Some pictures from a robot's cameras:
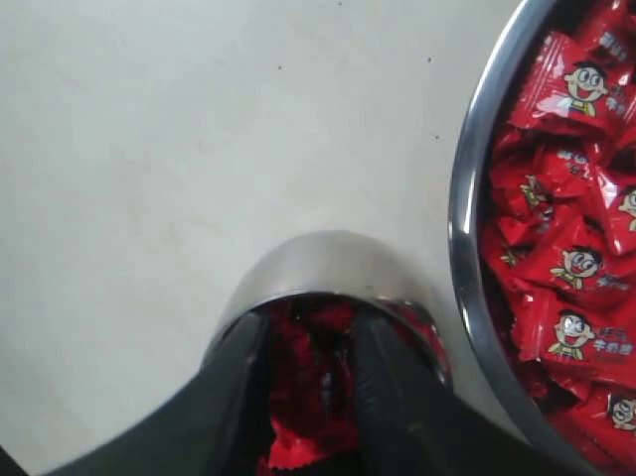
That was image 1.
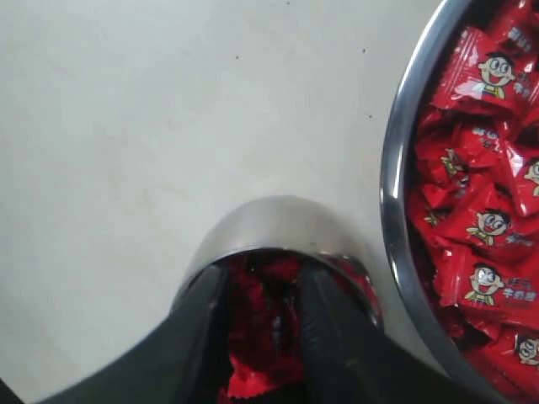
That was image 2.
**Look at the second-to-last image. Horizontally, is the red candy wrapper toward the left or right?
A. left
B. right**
B.

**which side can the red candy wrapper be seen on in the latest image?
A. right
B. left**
A.

